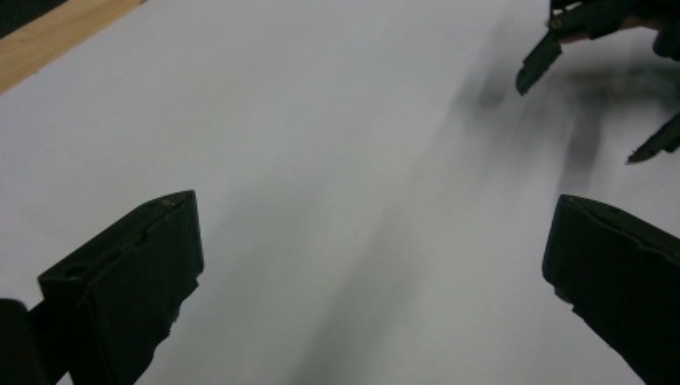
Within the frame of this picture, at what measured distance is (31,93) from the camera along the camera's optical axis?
276 millimetres

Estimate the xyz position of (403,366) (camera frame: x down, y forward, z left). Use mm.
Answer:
(96, 192, -35)

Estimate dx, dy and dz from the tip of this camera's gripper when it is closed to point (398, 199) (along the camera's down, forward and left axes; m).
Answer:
(-0.003, 0.132, -0.031)

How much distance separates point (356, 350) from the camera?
0.20m

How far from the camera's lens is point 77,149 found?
9.93 inches

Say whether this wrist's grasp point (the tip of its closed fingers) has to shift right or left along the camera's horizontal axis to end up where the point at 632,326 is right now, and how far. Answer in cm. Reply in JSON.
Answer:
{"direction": "right", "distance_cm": 4.7}

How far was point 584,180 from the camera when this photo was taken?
0.26 metres

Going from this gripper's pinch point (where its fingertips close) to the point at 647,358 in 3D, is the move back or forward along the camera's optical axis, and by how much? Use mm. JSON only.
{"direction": "back", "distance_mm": 49}

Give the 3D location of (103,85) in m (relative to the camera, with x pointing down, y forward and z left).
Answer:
(-0.089, 0.286, 0.196)

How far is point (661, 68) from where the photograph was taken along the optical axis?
0.34 metres

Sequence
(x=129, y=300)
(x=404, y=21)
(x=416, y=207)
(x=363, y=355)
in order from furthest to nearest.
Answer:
(x=404, y=21), (x=416, y=207), (x=363, y=355), (x=129, y=300)

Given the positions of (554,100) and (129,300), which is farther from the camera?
(554,100)

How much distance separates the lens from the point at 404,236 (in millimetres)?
232

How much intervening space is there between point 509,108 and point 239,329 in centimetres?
27.1

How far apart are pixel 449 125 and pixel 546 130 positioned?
0.08 meters

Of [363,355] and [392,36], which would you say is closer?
[363,355]

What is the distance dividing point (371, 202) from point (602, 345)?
6.35 inches

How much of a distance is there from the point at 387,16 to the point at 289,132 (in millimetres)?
178

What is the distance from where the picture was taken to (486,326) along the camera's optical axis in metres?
0.20

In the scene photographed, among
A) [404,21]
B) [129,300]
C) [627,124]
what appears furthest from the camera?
[404,21]

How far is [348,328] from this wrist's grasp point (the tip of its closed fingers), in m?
0.11

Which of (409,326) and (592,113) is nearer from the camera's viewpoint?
(409,326)

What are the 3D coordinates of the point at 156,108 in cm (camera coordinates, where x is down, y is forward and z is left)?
(-6.8, 27.6, 14.7)

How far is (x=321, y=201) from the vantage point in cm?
24.2

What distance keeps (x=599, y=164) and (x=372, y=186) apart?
0.598 ft

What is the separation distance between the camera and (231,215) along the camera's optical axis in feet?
0.76

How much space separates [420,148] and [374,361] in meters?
0.16
